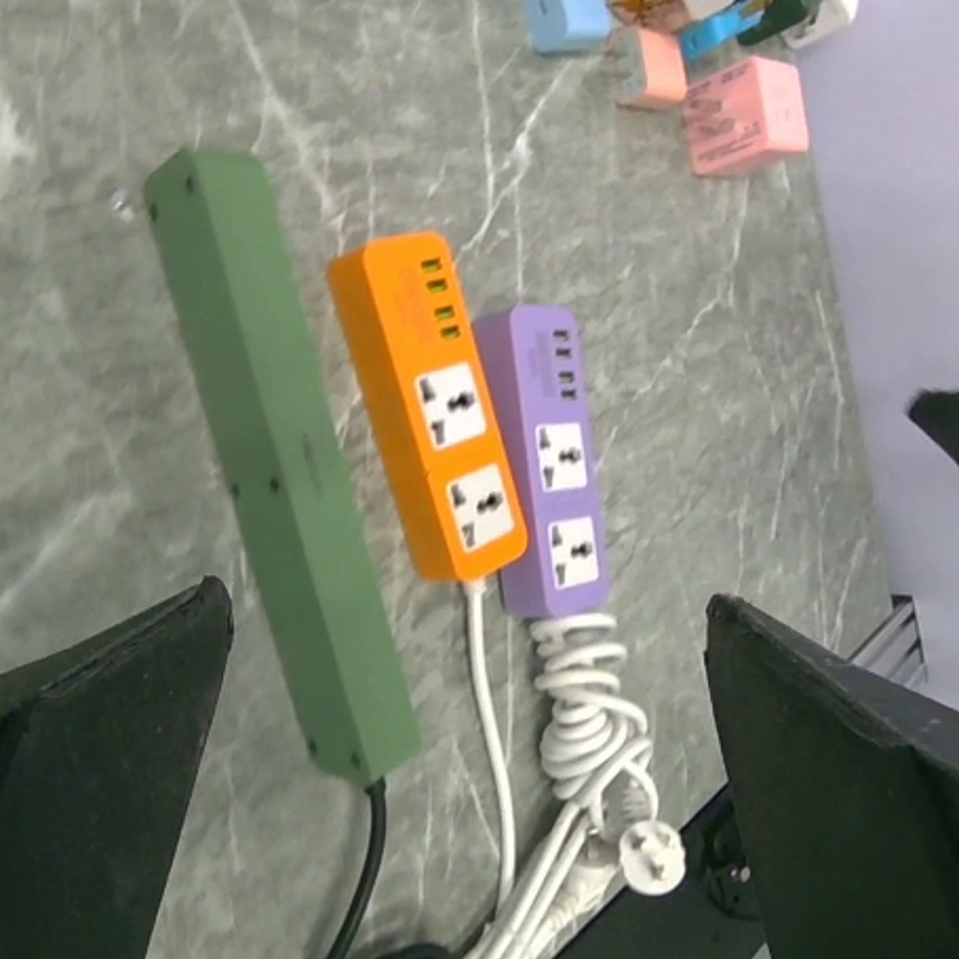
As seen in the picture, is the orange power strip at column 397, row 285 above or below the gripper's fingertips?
Above.
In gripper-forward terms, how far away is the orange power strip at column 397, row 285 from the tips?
Approx. 224 mm.
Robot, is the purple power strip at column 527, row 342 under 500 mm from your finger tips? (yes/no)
Yes.
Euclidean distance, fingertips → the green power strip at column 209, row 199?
Approx. 211 mm.
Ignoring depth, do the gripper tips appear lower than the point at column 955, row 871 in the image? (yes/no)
No.
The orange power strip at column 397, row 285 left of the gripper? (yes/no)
Yes.
